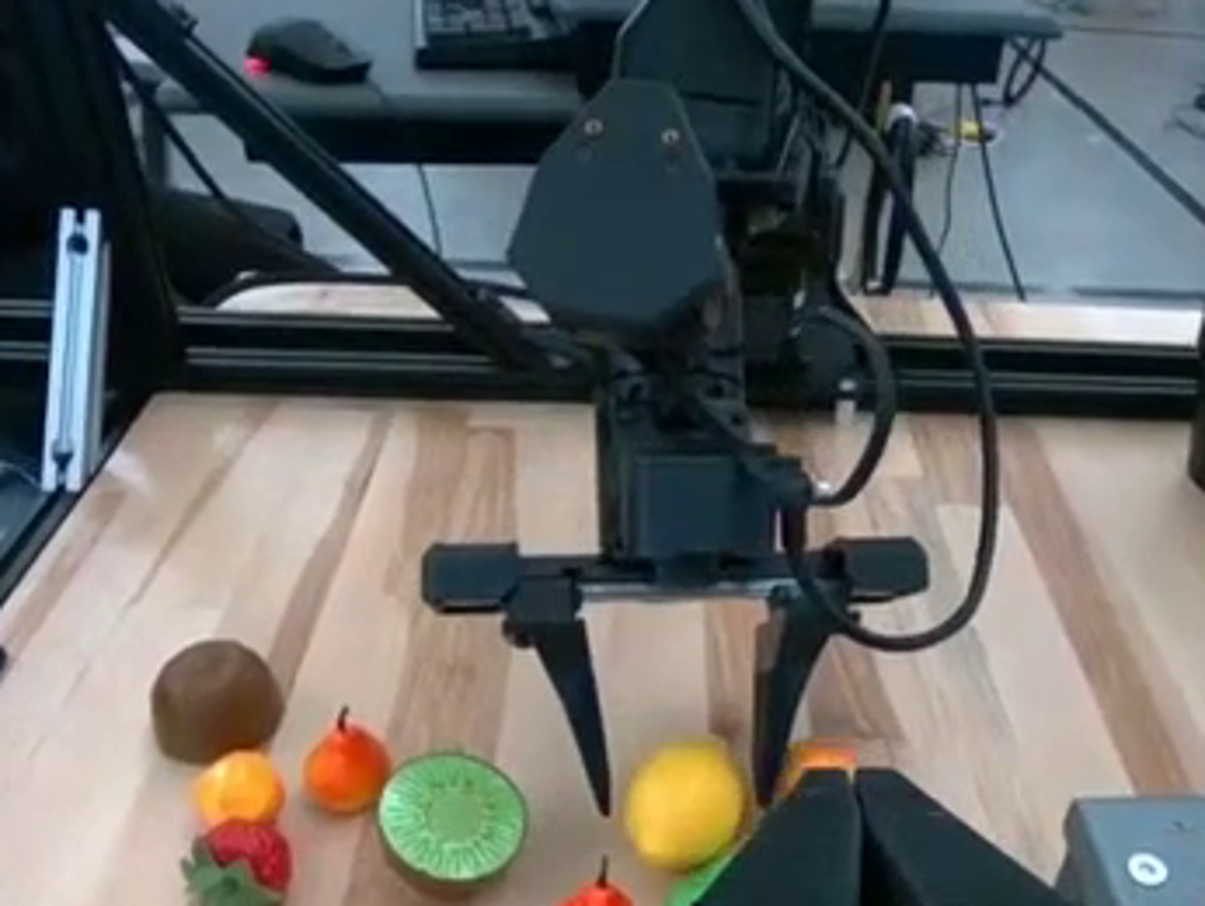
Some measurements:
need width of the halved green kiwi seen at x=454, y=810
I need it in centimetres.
approximately 5.2 cm
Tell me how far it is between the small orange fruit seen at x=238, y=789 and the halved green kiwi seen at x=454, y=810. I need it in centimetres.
approximately 8.1 cm
